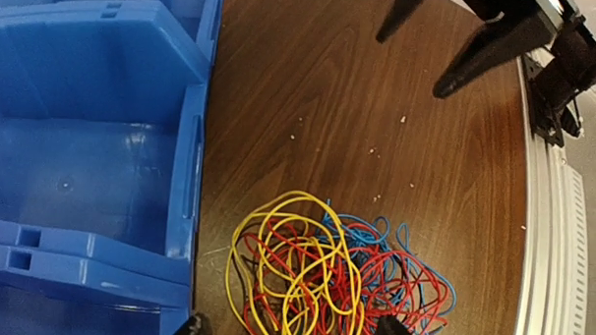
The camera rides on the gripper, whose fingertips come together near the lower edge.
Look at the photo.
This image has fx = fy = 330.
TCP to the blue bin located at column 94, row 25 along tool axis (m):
0.128
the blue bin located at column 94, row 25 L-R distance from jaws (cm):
left: 12.5
